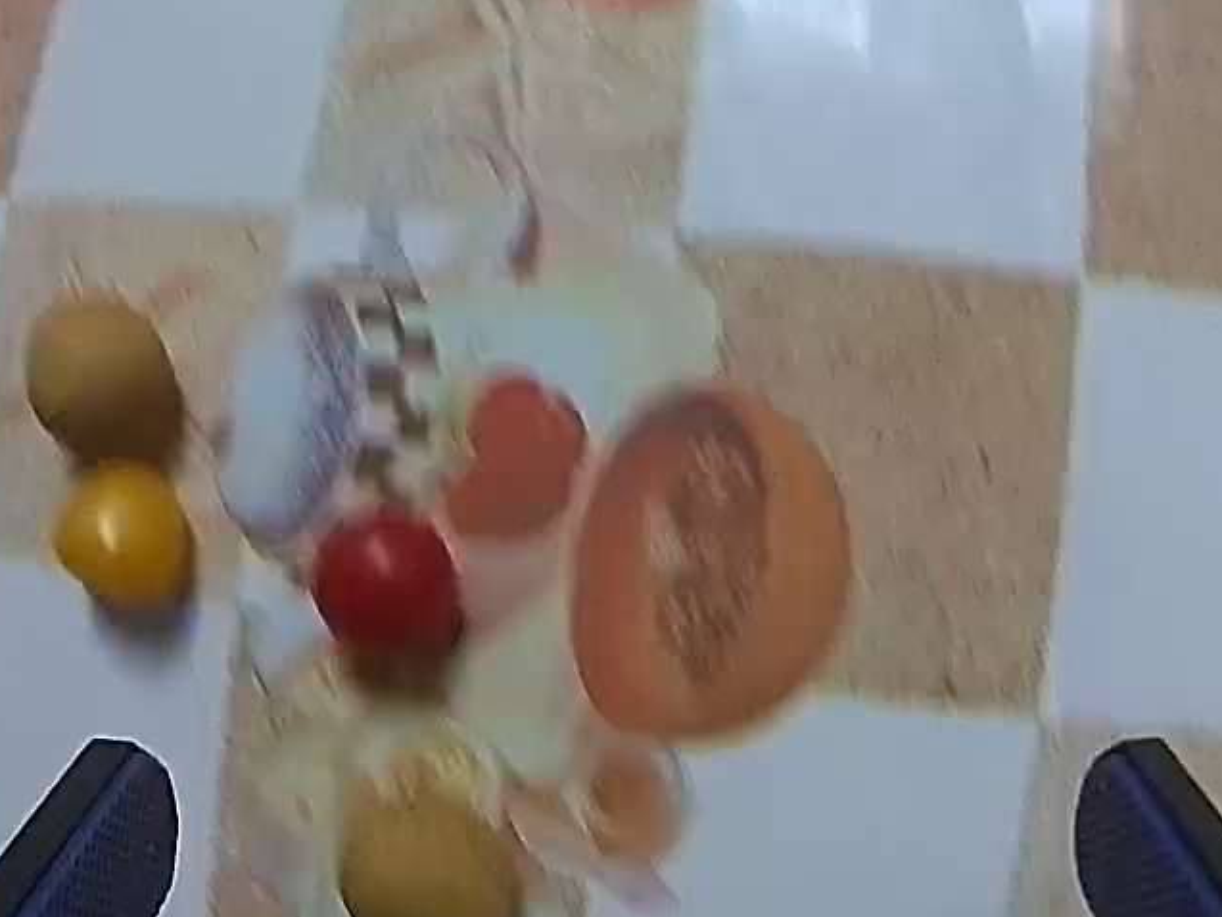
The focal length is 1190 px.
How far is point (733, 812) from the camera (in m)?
0.169
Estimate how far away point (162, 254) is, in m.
0.194
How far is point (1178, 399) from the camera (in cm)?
16.6
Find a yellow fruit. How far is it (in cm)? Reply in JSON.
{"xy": [123, 538], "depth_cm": 17.3}
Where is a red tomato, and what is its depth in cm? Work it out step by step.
Position in the image: (378, 580)
Endpoints: (372, 511), (397, 657)
Size in the image = √((397 - 372)² + (657 - 511)²) = 148 px
Actual size ≈ 2.1 cm
Distance = focal length × actual size / size in the image = 1190 × 2.1 / 148 = 16.9 cm
